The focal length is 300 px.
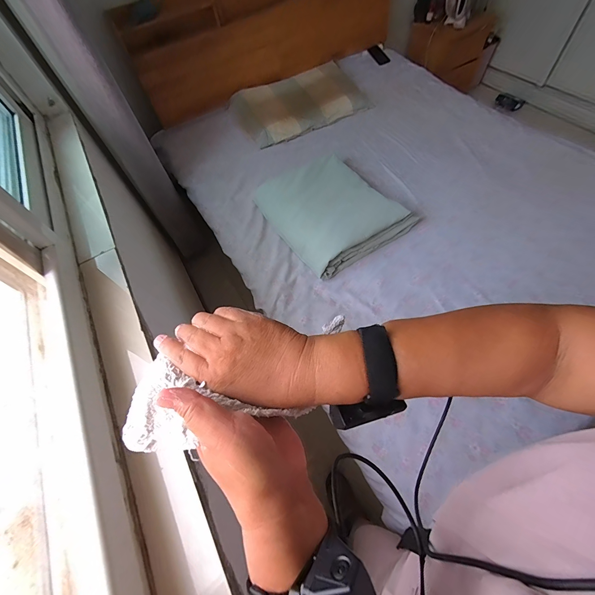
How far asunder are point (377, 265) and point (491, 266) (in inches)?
14.94

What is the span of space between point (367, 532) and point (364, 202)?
0.984 metres

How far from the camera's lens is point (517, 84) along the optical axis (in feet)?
6.394

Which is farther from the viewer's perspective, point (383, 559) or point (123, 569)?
point (383, 559)

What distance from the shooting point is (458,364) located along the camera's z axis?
0.230 metres

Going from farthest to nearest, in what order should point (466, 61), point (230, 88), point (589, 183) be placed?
point (466, 61)
point (230, 88)
point (589, 183)

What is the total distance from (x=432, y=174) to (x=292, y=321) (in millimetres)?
891

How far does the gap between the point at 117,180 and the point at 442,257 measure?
4.222ft

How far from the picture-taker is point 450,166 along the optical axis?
1.247 metres

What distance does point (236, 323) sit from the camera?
0.257m

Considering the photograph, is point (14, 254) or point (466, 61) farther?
point (466, 61)

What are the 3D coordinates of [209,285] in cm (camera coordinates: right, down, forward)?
(-46.3, -6.5, 156.1)

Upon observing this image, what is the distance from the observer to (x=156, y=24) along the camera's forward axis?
1.301 metres

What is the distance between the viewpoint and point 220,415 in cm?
20.8

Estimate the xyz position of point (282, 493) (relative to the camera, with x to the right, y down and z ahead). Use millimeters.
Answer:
(-10, 131, 197)

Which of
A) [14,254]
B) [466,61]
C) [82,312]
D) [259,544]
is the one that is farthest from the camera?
[466,61]

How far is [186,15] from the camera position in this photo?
1.331 metres

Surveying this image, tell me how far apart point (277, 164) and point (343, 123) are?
0.427 metres

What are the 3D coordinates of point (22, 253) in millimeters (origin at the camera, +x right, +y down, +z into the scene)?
(-439, -70, 472)

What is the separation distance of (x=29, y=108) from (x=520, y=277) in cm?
163.6

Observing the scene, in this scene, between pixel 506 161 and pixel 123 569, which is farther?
pixel 506 161

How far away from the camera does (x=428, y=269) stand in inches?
40.53

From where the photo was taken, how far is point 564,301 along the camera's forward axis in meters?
0.936
